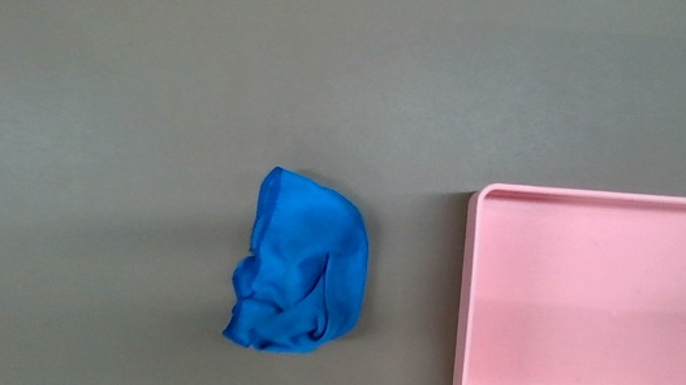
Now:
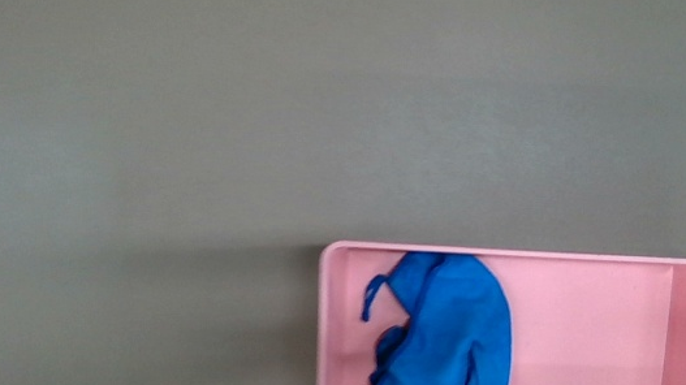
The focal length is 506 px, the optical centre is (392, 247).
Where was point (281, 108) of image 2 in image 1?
[412, 58]
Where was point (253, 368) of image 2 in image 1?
[374, 311]
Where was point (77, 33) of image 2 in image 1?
out of view
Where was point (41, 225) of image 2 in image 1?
[175, 170]
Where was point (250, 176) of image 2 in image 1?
[379, 124]
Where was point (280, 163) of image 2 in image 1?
[409, 112]
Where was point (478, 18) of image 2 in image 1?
out of view
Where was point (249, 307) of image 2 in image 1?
[373, 252]
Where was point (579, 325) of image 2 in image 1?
out of view
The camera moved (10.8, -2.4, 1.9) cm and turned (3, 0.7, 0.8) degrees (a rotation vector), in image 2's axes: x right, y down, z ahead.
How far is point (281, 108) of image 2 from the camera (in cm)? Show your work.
Same point in image 1: (412, 58)
Lens distortion: small
Corrected for the turn = (412, 58) rotated by (-3, -0.7, -0.8) degrees = (403, 87)
Disparity in x = 403 − 281 = 122 px
Pixels from centre = 403 − 392 = 11 px
Depth = (focal length × move right − pixels from centre × move ahead) ÷ disparity = (506 × 10.8 − 11 × 1.9) ÷ 122 = (5464.8 − 20.9) ÷ 122 = 5443.9 ÷ 122 = 44.6 cm
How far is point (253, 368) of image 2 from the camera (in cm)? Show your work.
Same point in image 1: (374, 311)
Lens distortion: small
Corrected for the turn = (374, 311) rotated by (-3, -0.7, -0.8) degrees = (369, 338)
Disparity in x = 369 − 253 = 116 px
Pixels from centre = 369 − 392 = -23 px
Depth = (focal length × move right − pixels from centre × move ahead) ÷ disparity = (506 × 10.8 − (-23) × 1.9) ÷ 116 = (5464.8 − (-43.7)) ÷ 116 = 5508.5 ÷ 116 = 47.5 cm
